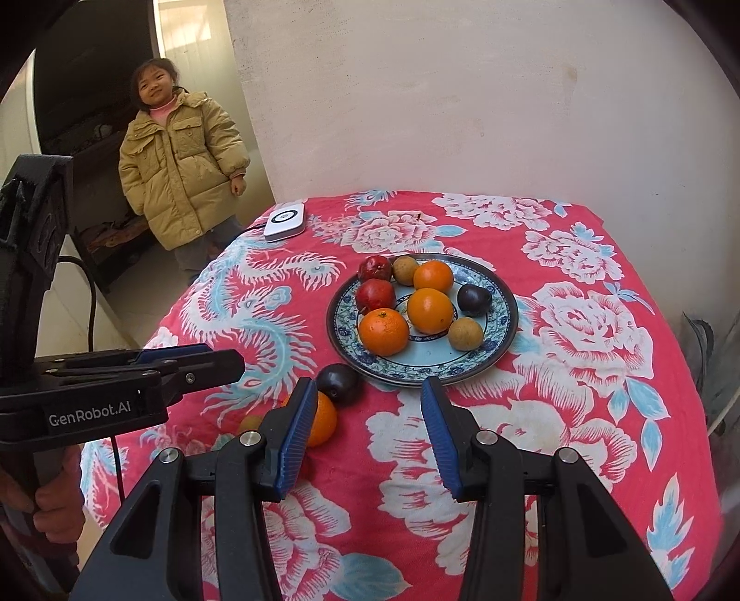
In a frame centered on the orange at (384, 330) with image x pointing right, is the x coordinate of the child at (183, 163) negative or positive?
negative
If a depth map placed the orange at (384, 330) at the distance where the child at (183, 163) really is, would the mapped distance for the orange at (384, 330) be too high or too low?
too high
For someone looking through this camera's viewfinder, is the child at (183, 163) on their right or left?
left
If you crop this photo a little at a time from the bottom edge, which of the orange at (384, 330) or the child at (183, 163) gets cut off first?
the orange
